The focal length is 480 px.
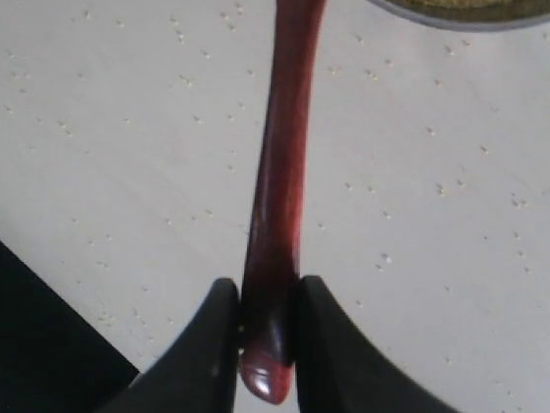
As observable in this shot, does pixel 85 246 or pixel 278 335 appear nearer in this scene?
pixel 278 335

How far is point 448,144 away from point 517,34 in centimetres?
5.4

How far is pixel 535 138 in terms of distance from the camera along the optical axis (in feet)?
0.74

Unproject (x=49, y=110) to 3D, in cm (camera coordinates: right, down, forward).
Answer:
(-11.8, -5.0, 25.1)

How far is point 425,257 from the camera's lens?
10.07 inches

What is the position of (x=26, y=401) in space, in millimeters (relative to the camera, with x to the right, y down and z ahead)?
(-164, 129, 326)

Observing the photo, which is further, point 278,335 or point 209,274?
point 209,274

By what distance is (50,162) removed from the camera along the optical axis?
262 mm

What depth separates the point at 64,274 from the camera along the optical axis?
0.29 m

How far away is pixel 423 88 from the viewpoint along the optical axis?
0.22 metres

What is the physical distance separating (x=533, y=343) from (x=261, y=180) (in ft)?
0.74

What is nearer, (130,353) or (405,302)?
(405,302)

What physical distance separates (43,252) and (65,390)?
0.326 feet

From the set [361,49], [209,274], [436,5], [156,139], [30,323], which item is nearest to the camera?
[436,5]

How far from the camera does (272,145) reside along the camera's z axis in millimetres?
109

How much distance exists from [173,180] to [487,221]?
16.2 centimetres

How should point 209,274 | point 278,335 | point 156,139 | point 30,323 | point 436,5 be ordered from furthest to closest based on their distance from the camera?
point 30,323 > point 209,274 > point 156,139 > point 436,5 > point 278,335

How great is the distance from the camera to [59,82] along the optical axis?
24.4 centimetres

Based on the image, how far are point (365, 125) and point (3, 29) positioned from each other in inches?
7.30

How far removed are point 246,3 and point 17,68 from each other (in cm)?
12.4

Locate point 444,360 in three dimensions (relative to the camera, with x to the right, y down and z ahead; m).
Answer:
(0.095, 0.086, 0.278)

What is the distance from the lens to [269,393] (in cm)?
11.6

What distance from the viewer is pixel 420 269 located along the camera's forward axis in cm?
25.9
